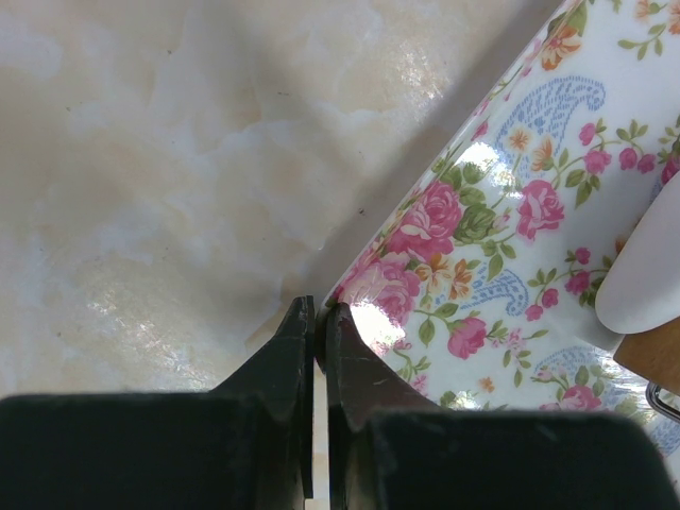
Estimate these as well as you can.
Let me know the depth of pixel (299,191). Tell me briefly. Pixel (299,191) sits 14.5cm from the camera.
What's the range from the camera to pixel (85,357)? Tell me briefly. The estimated depth of pixel (85,357) from the camera is 14.5cm.
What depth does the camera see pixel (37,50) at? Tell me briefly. Looking through the camera, pixel (37,50) is about 11.9cm away.
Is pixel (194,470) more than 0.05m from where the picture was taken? no
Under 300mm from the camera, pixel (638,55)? yes
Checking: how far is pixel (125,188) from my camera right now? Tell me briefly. Pixel (125,188) is at a depth of 13.4cm.
